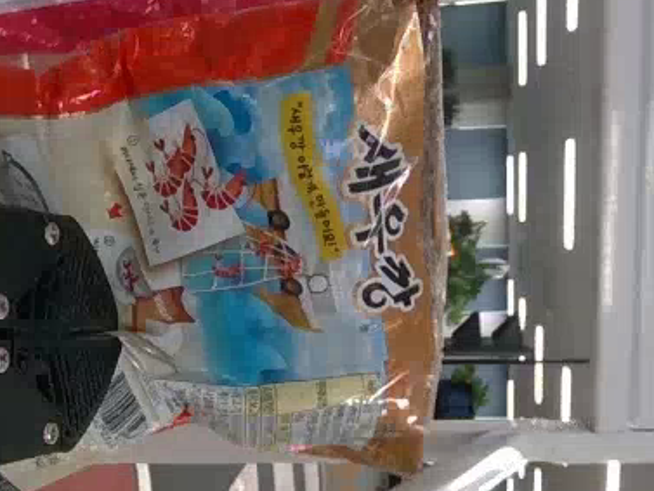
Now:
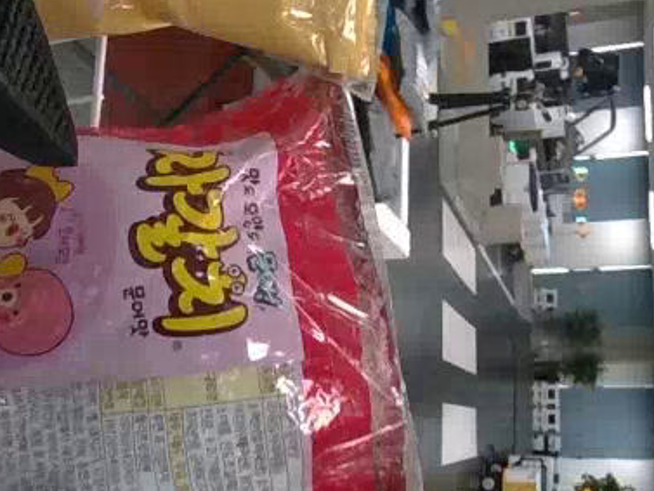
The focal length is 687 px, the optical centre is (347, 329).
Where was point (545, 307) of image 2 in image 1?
hidden
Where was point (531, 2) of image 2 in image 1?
out of view
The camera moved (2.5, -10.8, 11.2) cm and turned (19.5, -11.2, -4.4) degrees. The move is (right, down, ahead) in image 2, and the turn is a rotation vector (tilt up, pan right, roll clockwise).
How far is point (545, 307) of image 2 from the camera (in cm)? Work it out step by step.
Match in image 1: hidden, so can't triangulate
Depth by eye ≈ 684.6 cm
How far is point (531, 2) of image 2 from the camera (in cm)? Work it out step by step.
Match in image 1: out of view, so can't triangulate
Depth by eye ≈ 217.9 cm
